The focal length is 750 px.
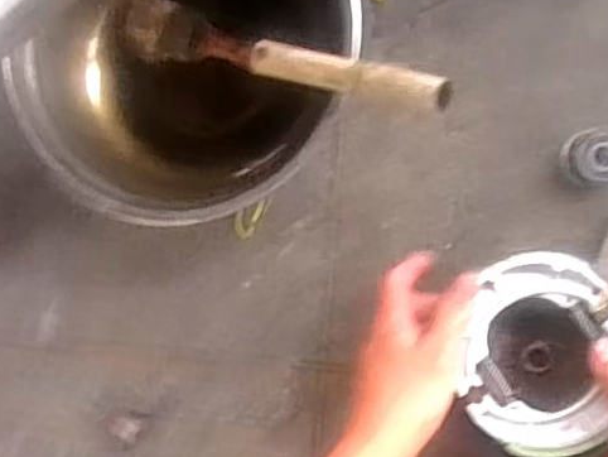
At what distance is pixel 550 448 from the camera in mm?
454

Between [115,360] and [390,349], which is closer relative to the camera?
[390,349]

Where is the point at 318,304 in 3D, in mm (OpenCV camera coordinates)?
(12, 59, 571)

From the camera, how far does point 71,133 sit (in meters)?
0.577

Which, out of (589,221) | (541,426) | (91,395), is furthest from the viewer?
(91,395)

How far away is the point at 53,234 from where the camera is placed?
2.002 feet

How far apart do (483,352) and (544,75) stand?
0.707 feet

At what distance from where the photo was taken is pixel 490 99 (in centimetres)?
56.3

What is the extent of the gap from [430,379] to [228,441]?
0.199 meters

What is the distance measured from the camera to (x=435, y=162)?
0.570 metres

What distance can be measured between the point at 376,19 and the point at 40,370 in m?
0.383

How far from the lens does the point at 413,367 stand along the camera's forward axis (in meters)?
0.455

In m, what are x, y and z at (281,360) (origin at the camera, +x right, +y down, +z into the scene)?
(-0.017, 0.103, 0.574)

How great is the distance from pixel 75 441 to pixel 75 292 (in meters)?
0.117

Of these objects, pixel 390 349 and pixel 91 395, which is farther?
pixel 91 395

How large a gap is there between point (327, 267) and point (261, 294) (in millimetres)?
56

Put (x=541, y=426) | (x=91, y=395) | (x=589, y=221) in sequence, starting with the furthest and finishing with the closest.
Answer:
(x=91, y=395) > (x=589, y=221) > (x=541, y=426)

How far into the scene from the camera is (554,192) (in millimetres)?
545

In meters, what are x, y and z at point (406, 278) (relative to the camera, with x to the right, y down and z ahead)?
(0.071, 0.035, 0.511)

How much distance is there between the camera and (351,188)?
0.579 meters

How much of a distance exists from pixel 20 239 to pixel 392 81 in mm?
339

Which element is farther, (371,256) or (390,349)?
(371,256)

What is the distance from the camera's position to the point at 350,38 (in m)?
0.518
